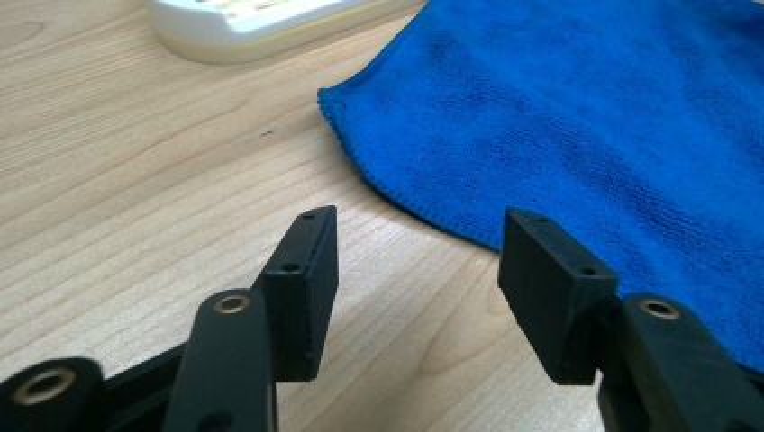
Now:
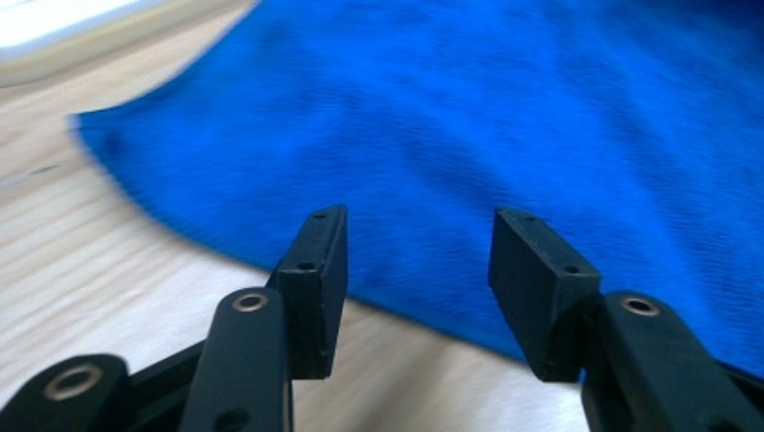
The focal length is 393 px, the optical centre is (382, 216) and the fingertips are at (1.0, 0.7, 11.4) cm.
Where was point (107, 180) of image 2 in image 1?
[321, 146]
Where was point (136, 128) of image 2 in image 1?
[346, 106]
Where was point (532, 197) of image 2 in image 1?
[681, 203]
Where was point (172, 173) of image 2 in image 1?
[376, 147]
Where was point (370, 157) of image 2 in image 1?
[535, 154]
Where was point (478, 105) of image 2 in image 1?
[623, 118]
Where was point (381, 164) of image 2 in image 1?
[544, 162]
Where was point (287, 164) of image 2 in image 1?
[467, 152]
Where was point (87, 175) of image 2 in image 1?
[304, 140]
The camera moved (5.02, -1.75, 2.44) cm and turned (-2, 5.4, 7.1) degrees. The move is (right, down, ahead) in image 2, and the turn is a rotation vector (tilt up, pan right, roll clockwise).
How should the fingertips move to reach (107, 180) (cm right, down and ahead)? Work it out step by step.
In image 1: (321, 146)
Lens distortion: small
Without the rotation = (321, 146) rotated by (2, -5.4, -7.1) degrees = (273, 141)
Disparity in x = 273 - 107 = 166 px
Pixels from centre = 273 - 382 = -109 px
Depth = (focal length * move right - pixels from centre * move ahead) / disparity = (393 * 5.02 - (-109) * 2.44) / 166 = (1972.86 - (-265.96)) / 166 = 2238.82 / 166 = 13.5 cm
Right of the camera: about -9.6 cm
Down from the camera: about -1.2 cm
Offset = (right, down, depth) - fingertips = (-9.6, -1.2, 13.5) - (1.0, 0.7, 11.4) = (-10.6, -1.9, 2.1) cm
Is that point where the fingertips would close? no
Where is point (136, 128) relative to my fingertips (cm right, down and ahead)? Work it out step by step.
In image 1: (346, 106)
Lens distortion: small
Without the rotation = (346, 106) rotated by (2, -5.4, -7.1) degrees = (293, 97)
Disparity in x = 293 - 136 = 157 px
Pixels from centre = 293 - 382 = -89 px
Depth = (focal length * move right - pixels from centre * move ahead) / disparity = (393 * 5.02 - (-89) * 2.44) / 157 = (1972.86 - (-217.16)) / 157 = 2190.02 / 157 = 13.9 cm
Right of the camera = (x - centre x) * depth / focal length = (136 - 382) * 13.9 / 393 = -8.7 cm
Down from the camera = (y - centre y) * depth / focal length = (128 - 216) * 13.9 / 393 = -3.1 cm
Offset = (right, down, depth) - fingertips = (-8.7, -3.1, 13.9) - (1.0, 0.7, 11.4) = (-9.7, -3.8, 2.5) cm
Is that point where the fingertips would close? no
